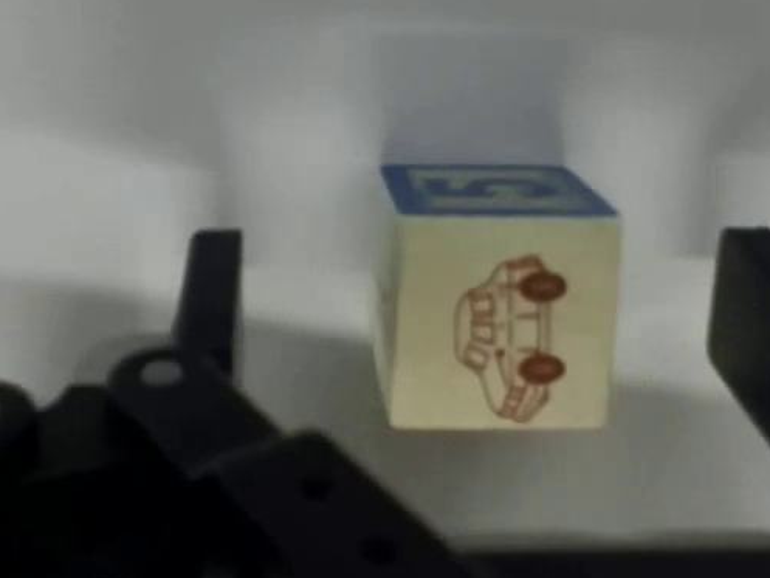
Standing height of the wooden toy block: 2.6 cm
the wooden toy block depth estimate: 14.9 cm
